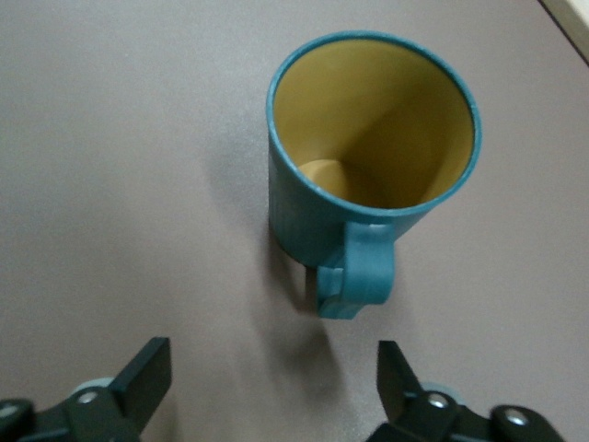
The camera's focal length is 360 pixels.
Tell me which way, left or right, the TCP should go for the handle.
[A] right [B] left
A
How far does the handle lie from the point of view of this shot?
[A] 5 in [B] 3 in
A
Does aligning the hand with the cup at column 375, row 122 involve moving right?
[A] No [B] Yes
B
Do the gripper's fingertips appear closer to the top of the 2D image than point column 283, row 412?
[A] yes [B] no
A
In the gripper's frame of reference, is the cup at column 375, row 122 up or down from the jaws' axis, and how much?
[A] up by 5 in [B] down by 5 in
A
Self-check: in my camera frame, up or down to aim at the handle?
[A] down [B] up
B
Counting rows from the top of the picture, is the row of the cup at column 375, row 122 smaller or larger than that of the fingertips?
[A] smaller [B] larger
A
